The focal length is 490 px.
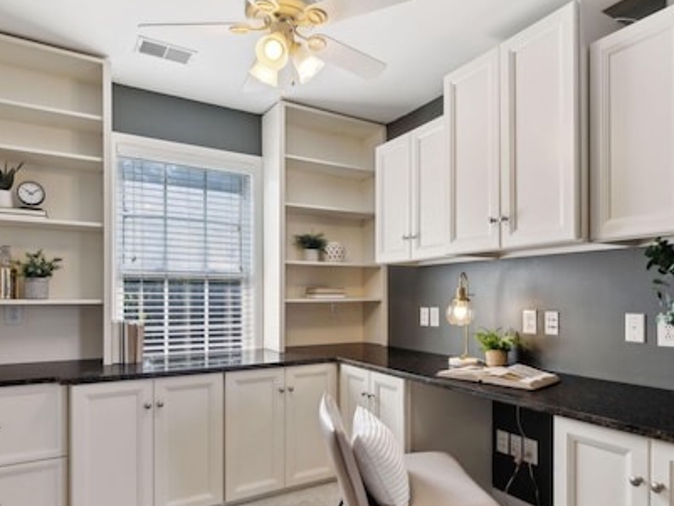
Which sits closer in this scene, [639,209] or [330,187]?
[639,209]

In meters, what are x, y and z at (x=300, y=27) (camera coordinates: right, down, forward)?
(-0.15, -0.88, 2.04)

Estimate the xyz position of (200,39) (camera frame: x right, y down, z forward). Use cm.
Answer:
(-70, -109, 265)

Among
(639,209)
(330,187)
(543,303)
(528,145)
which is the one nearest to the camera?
(639,209)

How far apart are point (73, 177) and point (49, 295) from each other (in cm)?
71

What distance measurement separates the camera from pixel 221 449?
105 inches

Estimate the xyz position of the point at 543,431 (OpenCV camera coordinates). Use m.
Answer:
(1.09, 0.94, 2.52)

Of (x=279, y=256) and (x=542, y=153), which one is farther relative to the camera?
(x=279, y=256)

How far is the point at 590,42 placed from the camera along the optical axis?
2.02 meters

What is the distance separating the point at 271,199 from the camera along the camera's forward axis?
3481 mm

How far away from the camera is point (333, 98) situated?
338 centimetres

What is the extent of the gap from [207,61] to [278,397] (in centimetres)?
196

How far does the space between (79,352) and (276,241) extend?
139 cm

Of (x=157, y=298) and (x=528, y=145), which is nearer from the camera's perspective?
(x=528, y=145)

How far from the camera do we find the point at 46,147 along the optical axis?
2902 millimetres

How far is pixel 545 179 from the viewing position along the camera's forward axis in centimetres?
206

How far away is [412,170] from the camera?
3022 mm

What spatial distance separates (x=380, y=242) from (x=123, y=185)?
1.67 metres

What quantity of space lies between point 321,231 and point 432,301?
103 cm

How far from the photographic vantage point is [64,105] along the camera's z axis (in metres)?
2.97

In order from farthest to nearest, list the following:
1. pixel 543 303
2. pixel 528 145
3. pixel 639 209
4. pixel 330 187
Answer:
pixel 330 187
pixel 543 303
pixel 528 145
pixel 639 209

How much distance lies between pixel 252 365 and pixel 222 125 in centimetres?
172

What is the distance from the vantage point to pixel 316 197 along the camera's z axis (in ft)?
12.4
